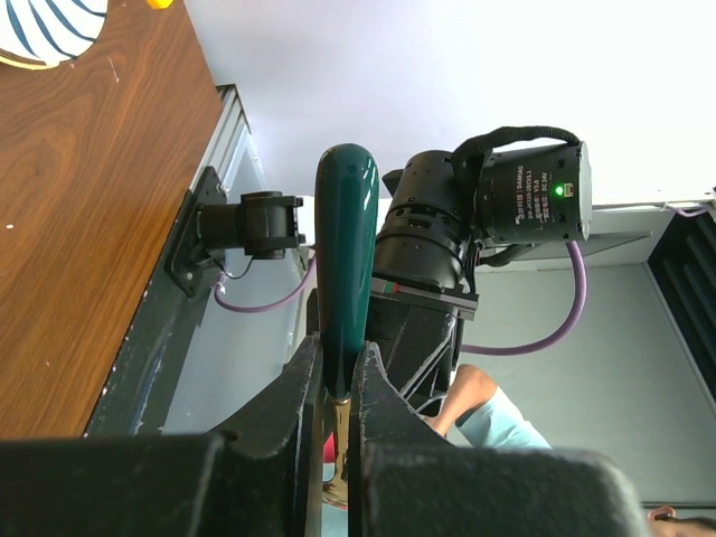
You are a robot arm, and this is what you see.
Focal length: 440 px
Please verify whether the lens is less than 5 cm from the teal handle near <344, 257>.
A. Yes B. No
B. No
Please verify whether the lens is less than 100 cm from the surface at <373, 55>.
A. Yes B. No
A. Yes
Please verify whether the lens is less than 110 cm from the surface at <468, 20>.
A. Yes B. No
A. Yes
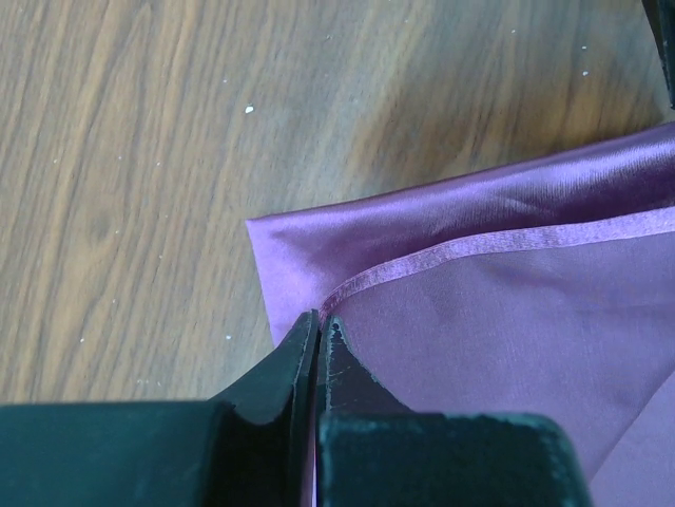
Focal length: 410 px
Please verify whether the lens is less than 38 cm from the napkin near <496, 317>.
A. Yes B. No
A. Yes
Please verify whether the lens is less than 40 cm from the surface at <559, 285>.
A. No B. Yes
B. Yes
Please verify whether the lens is less than 30 cm from the surface at <190, 31>.
A. Yes B. No
A. Yes
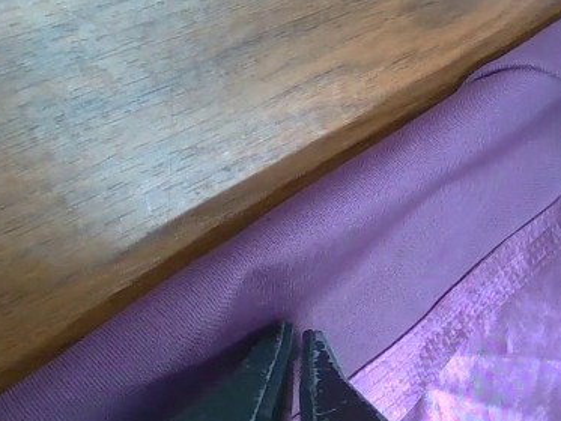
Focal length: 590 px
Please verify whether the lens is less than 30 cm from the surface at <278, 346>.
A. Yes B. No
A. Yes
Please verify whether the lens is less than 30 cm from the napkin near <439, 239>.
A. No B. Yes
B. Yes
Please verify whether the lens is less than 7 cm from the wooden table near <139, 59>.
A. Yes B. No
B. No
